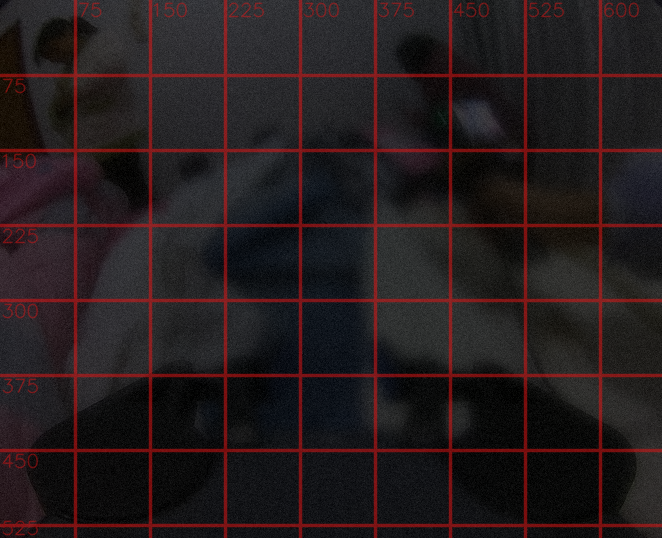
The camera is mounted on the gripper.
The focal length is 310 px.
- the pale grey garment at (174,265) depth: 291 millimeters.
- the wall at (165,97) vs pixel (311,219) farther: The wall at (165,97).
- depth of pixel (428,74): 1094 millimeters.
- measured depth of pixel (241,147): 1596 millimeters.
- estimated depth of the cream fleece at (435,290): 291 millimeters.
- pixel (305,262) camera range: 317 millimeters.
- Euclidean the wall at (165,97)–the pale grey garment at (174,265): 1602 millimeters.
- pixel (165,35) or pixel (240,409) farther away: Pixel (165,35).
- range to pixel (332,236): 327 millimeters.
